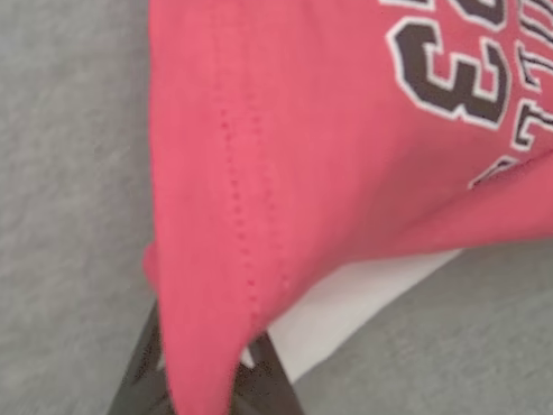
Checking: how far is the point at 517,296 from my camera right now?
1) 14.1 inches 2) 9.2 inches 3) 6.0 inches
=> 3) 6.0 inches
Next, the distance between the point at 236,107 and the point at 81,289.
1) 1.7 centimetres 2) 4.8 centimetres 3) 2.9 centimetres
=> 2) 4.8 centimetres
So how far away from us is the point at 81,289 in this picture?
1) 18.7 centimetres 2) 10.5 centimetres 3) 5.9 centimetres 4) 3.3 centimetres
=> 2) 10.5 centimetres
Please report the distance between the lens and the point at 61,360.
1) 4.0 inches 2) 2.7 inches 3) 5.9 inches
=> 1) 4.0 inches
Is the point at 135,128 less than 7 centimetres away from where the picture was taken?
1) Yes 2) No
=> 2) No
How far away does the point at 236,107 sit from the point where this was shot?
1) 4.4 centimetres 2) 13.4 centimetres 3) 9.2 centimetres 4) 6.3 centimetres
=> 3) 9.2 centimetres
